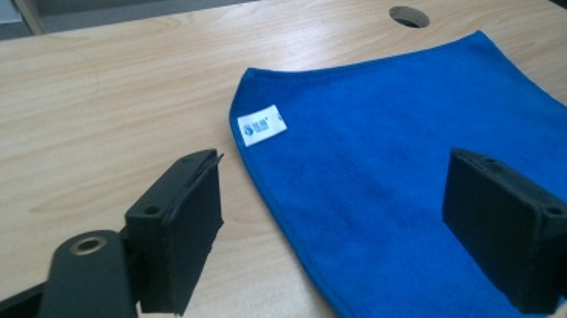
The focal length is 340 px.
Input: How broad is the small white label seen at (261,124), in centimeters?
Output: 2.1 centimeters
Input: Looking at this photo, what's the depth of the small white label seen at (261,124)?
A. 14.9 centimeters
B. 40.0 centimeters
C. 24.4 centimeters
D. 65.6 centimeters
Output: C
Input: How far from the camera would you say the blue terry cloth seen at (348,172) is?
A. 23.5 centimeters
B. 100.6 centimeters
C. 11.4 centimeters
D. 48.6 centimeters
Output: A
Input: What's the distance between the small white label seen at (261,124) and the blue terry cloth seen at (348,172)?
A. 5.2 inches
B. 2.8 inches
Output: B
